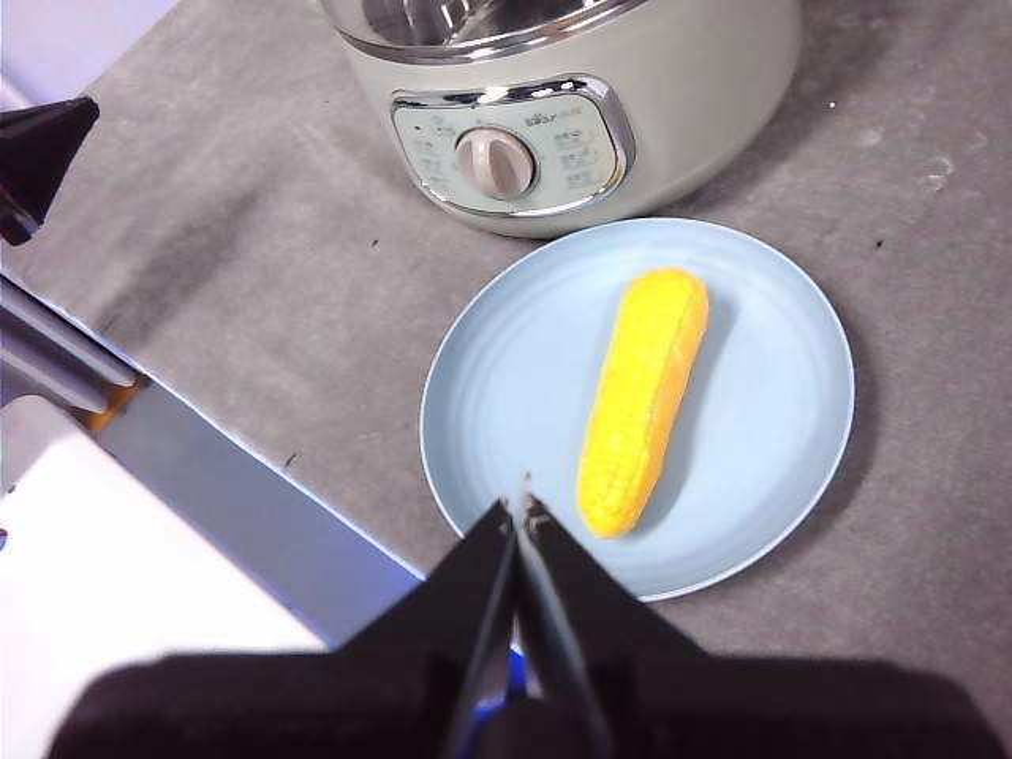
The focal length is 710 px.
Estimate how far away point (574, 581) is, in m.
0.097
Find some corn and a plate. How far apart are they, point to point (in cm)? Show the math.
Corn: pixel (658, 331), depth ≈ 32.2 cm
Plate: pixel (756, 443), depth ≈ 31.8 cm
Gap in the image plane ≈ 6.6 cm
Depth gap = 32.2 - 31.8 = 0.4 cm
Straight-line distance = sqrt(gap in the image plane^2 + depth gap^2) = sqrt(6.6^2 + 0.4^2) = 6.6 cm
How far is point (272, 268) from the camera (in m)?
0.493
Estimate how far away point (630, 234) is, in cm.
38.3
